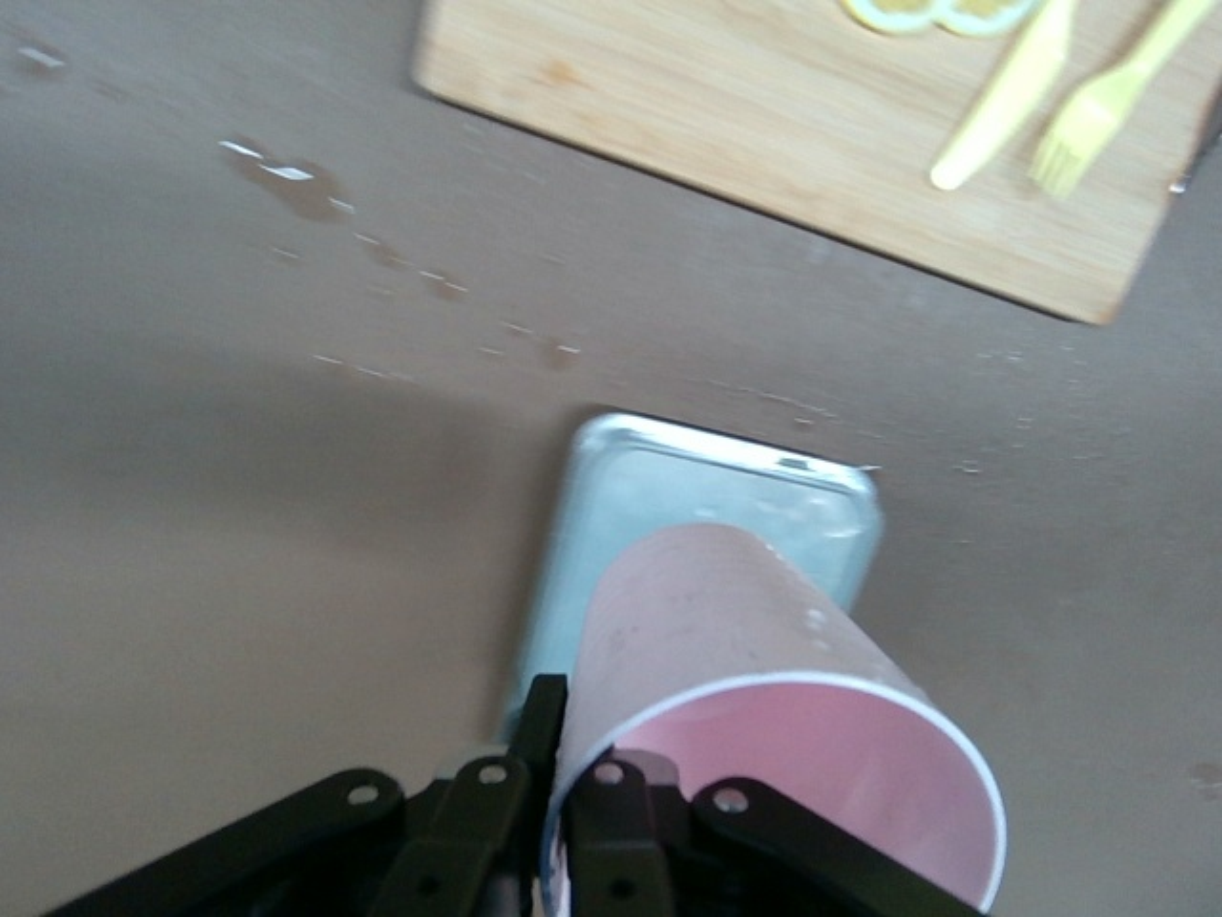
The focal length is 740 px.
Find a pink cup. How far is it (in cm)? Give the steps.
Pixel: (718, 663)
Edges: (565, 720), (941, 715)
Size in the image = sqrt((941 - 565)^2 + (720 - 715)^2) = 376 px
Real size: about 6.3 cm
Distance = focal length * real size / size in the image = 740 * 6.3 / 376 = 12.4 cm
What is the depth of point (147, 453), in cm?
32.6
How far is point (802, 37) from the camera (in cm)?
29.4
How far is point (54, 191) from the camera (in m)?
0.289
